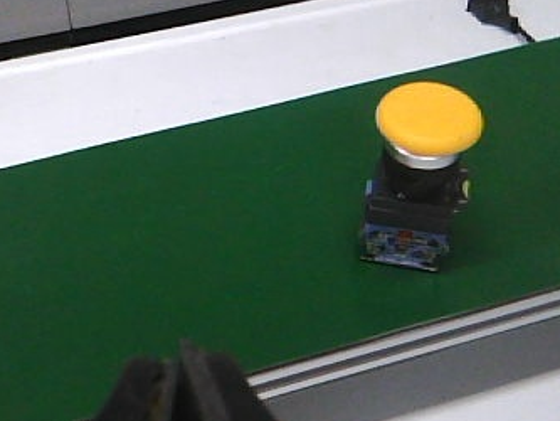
<question>How broad is the yellow button? Tell me briefly.</question>
<answer>To fit around the yellow button, the fingers should spread 0.037 m.</answer>
<question>distance camera the yellow button
Tell me briefly.</question>
<answer>From where the picture was taken, the yellow button is about 0.307 m away.</answer>
